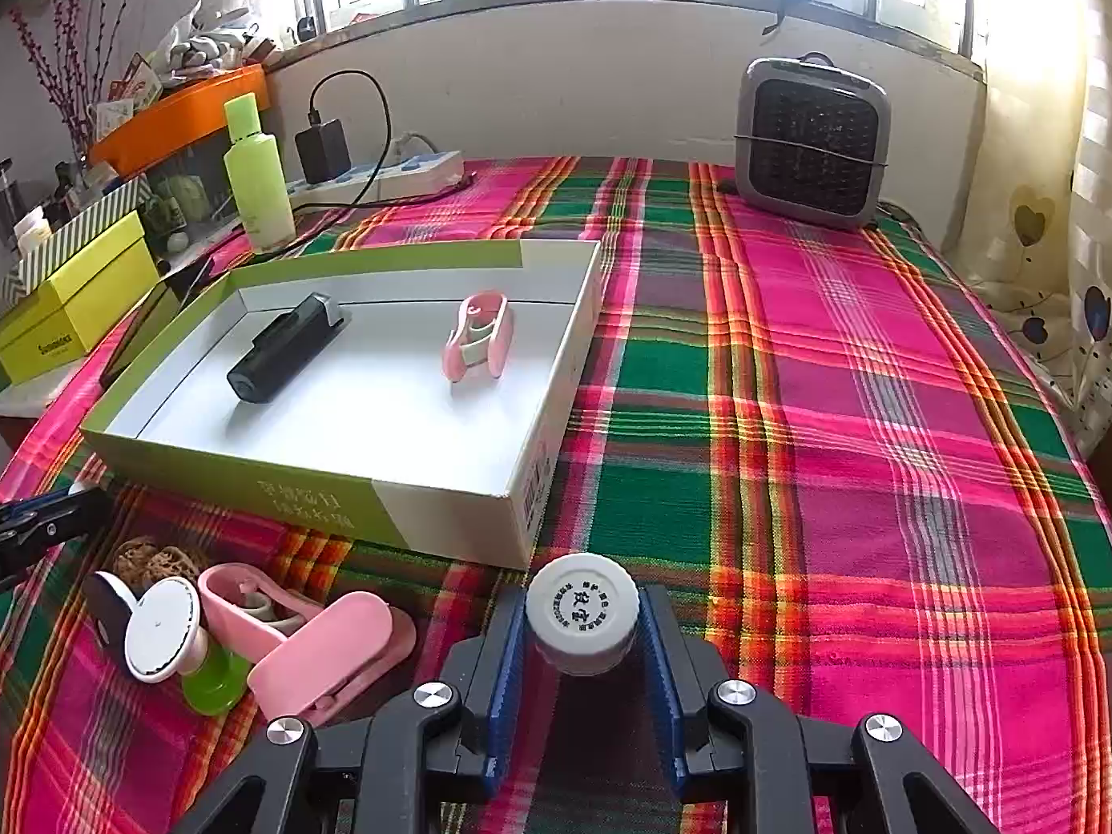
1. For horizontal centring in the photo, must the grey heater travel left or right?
left
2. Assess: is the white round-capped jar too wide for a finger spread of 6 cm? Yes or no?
no
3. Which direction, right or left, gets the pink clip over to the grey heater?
right
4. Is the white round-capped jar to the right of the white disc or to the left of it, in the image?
right
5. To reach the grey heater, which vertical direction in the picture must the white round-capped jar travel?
up
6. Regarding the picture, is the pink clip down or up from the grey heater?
down
